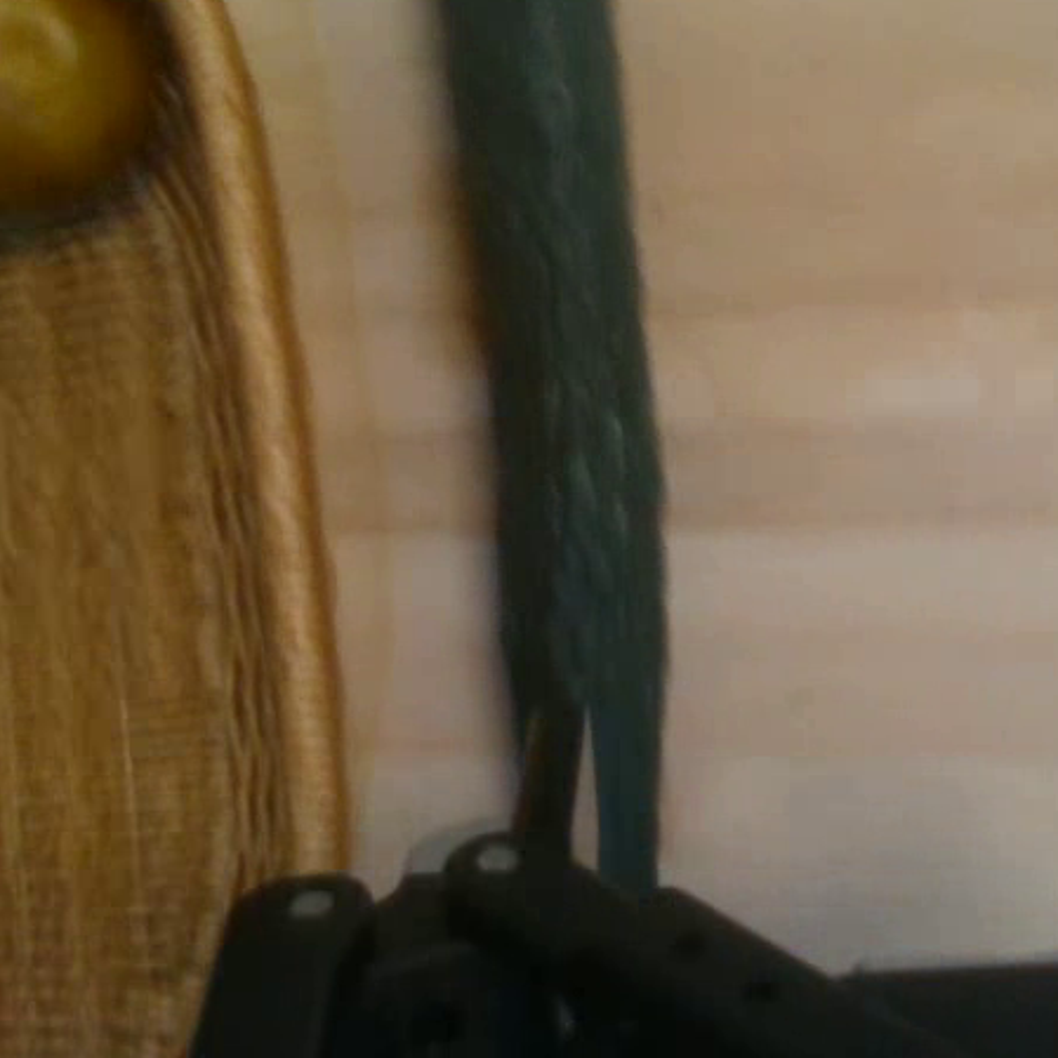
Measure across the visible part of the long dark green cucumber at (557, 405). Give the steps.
Physical size: about 3.6 cm
Edges: (493, 412), (652, 397)
Apparent size = sqrt((652 - 493)^2 + (412 - 397)^2) = 160 px
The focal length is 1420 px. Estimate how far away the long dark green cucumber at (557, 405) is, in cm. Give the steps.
Distance from the camera = focal length * physical size / apparent size = 1420 * 3.6 / 160 = 31.9 cm
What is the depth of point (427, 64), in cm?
33.2
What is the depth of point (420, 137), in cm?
33.0
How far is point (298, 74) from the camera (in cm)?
33.5
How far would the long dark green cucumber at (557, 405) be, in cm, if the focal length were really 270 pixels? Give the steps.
Distance from the camera = focal length * physical size / apparent size = 270 * 3.6 / 160 = 6.1 cm
